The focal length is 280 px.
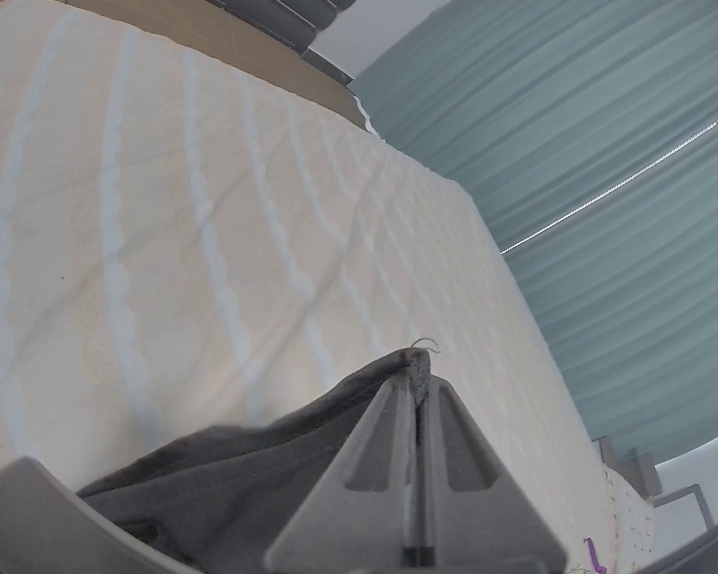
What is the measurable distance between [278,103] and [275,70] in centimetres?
129.1

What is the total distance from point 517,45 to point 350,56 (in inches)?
47.67

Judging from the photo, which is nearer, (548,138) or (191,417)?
(191,417)

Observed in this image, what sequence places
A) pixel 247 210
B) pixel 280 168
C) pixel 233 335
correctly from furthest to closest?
pixel 280 168, pixel 247 210, pixel 233 335

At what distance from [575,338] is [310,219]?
1.583 meters

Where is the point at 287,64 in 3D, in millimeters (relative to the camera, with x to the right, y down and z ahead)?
(-488, -1284, 1370)

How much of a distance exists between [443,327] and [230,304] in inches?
12.97

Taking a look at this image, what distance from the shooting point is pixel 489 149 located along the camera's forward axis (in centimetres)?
139.7

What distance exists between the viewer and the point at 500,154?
136.3 centimetres

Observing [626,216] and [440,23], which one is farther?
[440,23]

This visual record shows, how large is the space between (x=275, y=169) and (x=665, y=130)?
1.789 meters

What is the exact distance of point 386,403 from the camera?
79 mm

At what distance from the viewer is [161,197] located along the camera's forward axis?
0.200 m

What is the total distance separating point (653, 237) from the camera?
0.924m

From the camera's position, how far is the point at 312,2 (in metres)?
1.170

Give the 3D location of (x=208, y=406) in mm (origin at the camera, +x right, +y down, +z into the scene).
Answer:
(-98, 79, 174)

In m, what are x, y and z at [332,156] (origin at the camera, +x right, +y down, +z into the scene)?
(-0.048, -0.204, 0.422)

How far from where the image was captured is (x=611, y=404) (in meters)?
1.185

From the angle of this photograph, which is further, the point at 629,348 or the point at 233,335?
the point at 629,348

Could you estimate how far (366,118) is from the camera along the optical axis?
6.264 feet

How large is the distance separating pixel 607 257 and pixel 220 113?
1.653 meters

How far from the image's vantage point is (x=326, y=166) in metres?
0.398

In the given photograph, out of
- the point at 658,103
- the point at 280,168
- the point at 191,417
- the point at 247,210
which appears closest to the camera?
the point at 191,417
